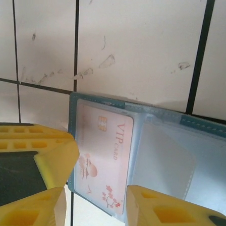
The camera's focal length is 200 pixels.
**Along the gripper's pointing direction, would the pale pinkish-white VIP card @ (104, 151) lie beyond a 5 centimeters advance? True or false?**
true

